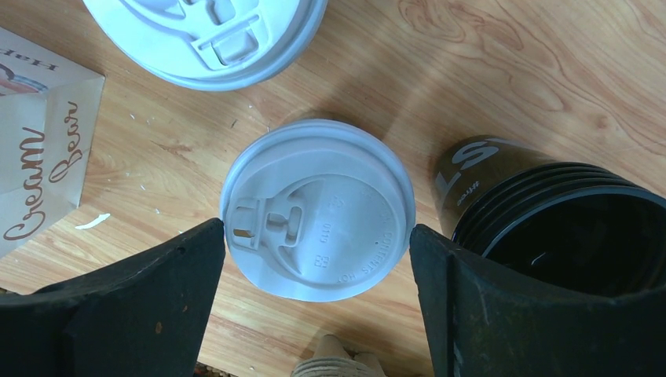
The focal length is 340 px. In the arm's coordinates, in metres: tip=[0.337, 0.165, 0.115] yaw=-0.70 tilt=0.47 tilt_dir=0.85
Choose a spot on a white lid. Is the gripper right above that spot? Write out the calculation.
White lid: at (317, 208)
Spot straight below the gripper: (316, 227)
Gap right in the image ≈ 0.000 m
Gap up in the image ≈ 0.011 m
Image right, in the arm's axes = (cos(yaw), sin(yaw)) = (cos(-0.70), sin(-0.70)) = (0.765, -0.644)
Image up, in the arm's axes = (-sin(yaw), cos(yaw)) = (0.644, 0.765)
Move = gap right · image right + gap up · image up = 0.000 · (0.765, -0.644) + 0.011 · (0.644, 0.765) = (0.007, 0.008) m
Goal = tip + move = (0.337, 0.165) + (0.007, 0.008) = (0.344, 0.173) m
Length of the move = √(0.007² + 0.008²) = 0.011 m
Lined up (within 0.02 m)? 0.011 < 0.02, so yes
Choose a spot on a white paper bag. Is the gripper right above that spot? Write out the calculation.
White paper bag: at (49, 88)
Spot straight below the gripper: (316, 227)
Gap right in the image ≈ -0.140 m
Gap up in the image ≈ 0.056 m
Image right, in the arm's axes = (cos(yaw), sin(yaw)) = (cos(-0.70), sin(-0.70)) = (0.765, -0.644)
Image up, in the arm's axes = (-sin(yaw), cos(yaw)) = (0.644, 0.765)
Move = gap right · image right + gap up · image up = -0.140 · (0.765, -0.644) + 0.056 · (0.644, 0.765) = (-0.071, 0.133) m
Goal = tip + move = (0.337, 0.165) + (-0.071, 0.133) = (0.266, 0.298) m
Length of the move = √((-0.071)² + 0.133²) = 0.151 m
Lined up (within 0.02 m)? 0.151 ≥ 0.02, so no
